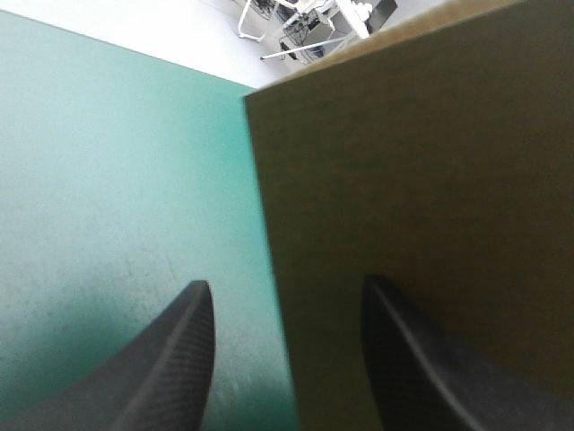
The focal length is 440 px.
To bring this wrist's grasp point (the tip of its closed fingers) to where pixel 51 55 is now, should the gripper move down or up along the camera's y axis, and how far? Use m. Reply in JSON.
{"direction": "up", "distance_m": 0.176}

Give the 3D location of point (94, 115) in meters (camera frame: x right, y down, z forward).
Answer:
(-0.199, -0.083, 0.470)

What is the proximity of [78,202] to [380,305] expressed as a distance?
1.191ft

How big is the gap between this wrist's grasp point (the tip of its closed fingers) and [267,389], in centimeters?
36.7

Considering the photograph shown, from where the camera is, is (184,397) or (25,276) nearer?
(184,397)

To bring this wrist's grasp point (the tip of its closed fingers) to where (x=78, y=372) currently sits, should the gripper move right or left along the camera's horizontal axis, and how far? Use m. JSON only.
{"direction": "left", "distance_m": 0.149}

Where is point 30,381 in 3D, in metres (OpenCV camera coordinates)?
(-0.167, 0.124, 0.297)

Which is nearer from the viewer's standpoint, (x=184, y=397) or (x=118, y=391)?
(x=118, y=391)

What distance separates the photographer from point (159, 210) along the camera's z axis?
468 mm

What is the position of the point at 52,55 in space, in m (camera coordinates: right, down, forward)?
(-0.240, -0.144, 0.466)

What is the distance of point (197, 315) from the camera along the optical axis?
0.327 ft

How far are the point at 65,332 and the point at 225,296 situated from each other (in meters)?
0.174

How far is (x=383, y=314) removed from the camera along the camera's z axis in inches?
3.83

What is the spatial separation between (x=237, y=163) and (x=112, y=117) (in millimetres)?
194

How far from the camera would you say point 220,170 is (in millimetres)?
595

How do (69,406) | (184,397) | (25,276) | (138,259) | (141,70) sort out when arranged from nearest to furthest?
1. (69,406)
2. (184,397)
3. (25,276)
4. (138,259)
5. (141,70)

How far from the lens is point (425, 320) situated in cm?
9.2

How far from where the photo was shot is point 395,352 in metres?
0.090

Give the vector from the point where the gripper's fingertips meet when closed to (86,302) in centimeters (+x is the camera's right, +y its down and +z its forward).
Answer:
(-15.8, 5.5, 23.6)

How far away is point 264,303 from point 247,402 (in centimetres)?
11.9

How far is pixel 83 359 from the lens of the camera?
330 millimetres

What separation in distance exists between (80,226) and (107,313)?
0.080 metres

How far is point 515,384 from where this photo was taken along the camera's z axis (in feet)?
0.226

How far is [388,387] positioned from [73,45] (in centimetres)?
52.0

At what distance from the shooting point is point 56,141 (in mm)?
415

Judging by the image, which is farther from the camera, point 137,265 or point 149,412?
point 137,265

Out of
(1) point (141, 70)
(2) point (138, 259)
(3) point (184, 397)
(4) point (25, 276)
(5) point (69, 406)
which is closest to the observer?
(5) point (69, 406)
